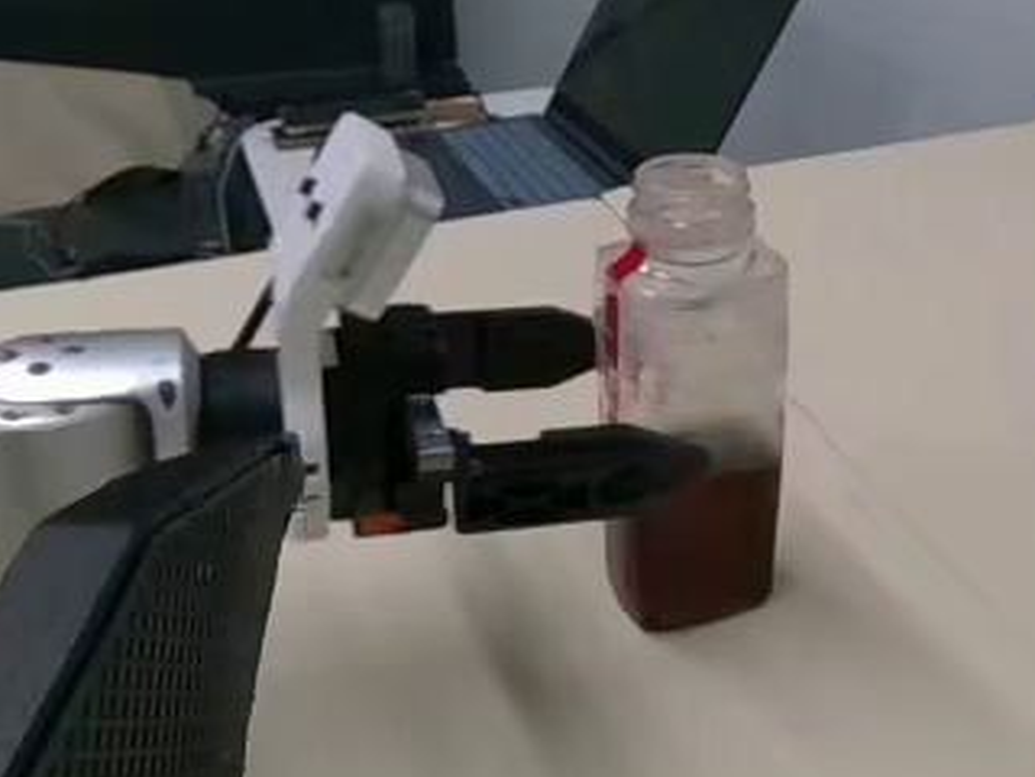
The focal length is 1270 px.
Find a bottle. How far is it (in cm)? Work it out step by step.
Location: (693, 296)
Edges: (603, 393), (784, 393)
Size in the image = 784 - 603 = 181 px
Physical size: about 5.3 cm
Distance = focal length * physical size / size in the image = 1270 * 5.3 / 181 = 37.2 cm
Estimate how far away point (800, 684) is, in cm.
39.5
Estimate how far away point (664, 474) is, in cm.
33.7
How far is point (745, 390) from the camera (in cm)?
36.7
